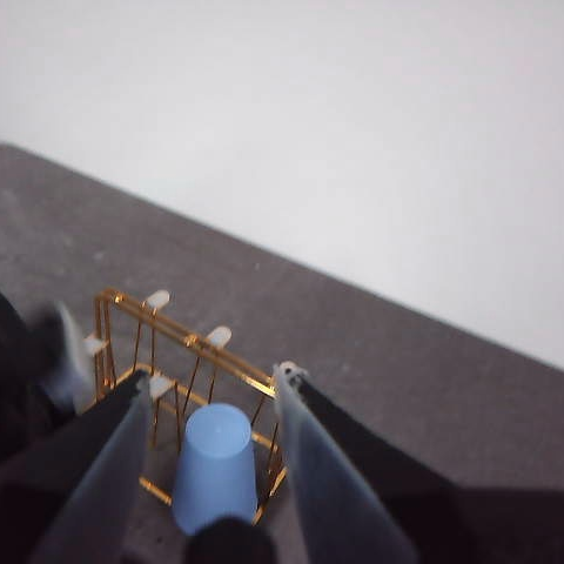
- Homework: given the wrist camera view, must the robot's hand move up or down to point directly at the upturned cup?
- down
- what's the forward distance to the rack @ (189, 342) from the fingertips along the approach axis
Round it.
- ~13 inches
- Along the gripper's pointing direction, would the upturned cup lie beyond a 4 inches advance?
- yes
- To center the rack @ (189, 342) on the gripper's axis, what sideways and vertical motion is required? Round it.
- left by 1 inch; down by 6 inches
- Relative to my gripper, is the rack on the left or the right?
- left
